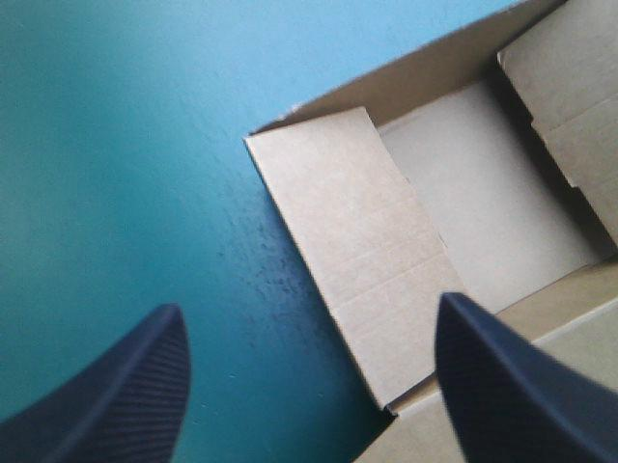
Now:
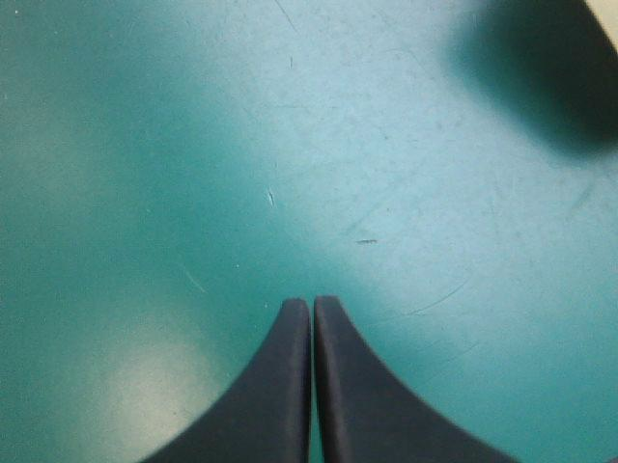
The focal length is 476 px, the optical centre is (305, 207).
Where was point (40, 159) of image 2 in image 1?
out of view
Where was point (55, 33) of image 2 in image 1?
out of view
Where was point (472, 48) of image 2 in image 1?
out of view
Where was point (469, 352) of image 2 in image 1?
out of view
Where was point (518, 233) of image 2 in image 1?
out of view
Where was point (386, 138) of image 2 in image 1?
out of view
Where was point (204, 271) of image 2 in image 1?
out of view
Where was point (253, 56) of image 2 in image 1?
out of view
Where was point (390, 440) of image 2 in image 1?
on the gripper
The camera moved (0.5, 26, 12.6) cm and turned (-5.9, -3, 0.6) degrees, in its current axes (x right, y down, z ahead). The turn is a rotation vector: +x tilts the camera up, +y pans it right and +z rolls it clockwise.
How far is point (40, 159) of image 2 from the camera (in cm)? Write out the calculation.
Same point in image 1: out of view, so can't triangulate
Depth ≈ 24.1 cm
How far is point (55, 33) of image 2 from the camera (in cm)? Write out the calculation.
Same point in image 1: out of view, so can't triangulate
Depth ≈ 25.2 cm
